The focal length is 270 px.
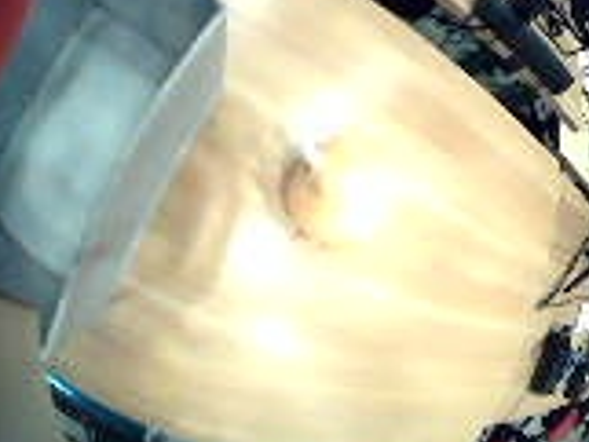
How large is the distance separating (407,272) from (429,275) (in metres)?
0.045

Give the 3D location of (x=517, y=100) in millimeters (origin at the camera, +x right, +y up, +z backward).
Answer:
(1090, 502, -974)

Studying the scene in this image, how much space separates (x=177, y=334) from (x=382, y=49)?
20.03 inches

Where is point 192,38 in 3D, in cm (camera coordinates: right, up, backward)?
(-11.3, 17.5, -23.2)

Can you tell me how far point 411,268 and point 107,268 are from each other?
388 millimetres

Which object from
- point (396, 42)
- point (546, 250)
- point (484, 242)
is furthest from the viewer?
point (546, 250)

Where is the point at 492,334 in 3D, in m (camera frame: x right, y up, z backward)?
(0.371, -0.262, -0.476)

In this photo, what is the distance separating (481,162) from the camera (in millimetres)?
432

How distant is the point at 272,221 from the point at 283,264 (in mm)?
57

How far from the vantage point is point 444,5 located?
0.336 meters

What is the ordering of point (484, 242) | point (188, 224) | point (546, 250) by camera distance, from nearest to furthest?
point (188, 224) < point (484, 242) < point (546, 250)

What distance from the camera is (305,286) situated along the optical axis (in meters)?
0.375

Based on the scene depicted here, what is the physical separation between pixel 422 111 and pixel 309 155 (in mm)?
260

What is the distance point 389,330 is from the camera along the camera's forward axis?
413 mm

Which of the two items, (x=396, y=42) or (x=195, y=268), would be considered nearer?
(x=195, y=268)

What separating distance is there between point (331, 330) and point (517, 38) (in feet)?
1.921

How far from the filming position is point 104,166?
11.24 inches

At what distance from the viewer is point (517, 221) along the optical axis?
18.47 inches

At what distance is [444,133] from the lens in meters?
0.406

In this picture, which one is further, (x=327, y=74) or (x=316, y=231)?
(x=327, y=74)

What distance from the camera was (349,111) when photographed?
364 millimetres

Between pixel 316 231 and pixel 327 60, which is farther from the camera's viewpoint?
pixel 327 60

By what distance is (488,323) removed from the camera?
470mm
